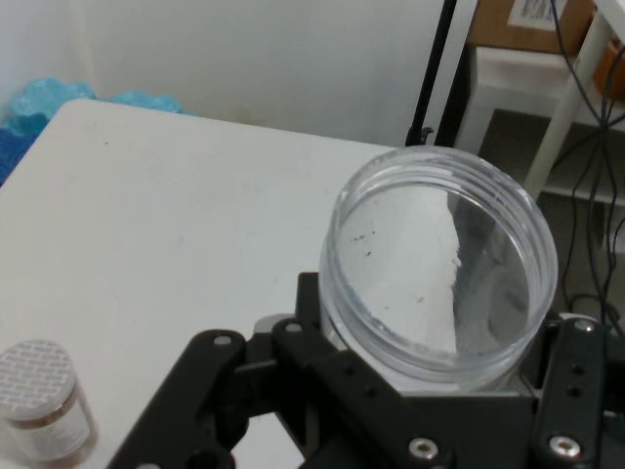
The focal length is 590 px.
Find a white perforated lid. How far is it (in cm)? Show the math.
Pixel: (37, 376)
Edges: (38, 340), (38, 417)
Apparent size = 417 - 340 = 77 px
Actual size ~ 6.4 cm
Distance from the camera = focal length * actual size / apparent size = 590 * 6.4 / 77 = 49.0 cm
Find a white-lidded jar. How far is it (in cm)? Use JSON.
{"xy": [44, 410], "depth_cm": 45.9}
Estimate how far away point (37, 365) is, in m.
0.476
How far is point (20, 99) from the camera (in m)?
0.995
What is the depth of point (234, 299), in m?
0.682
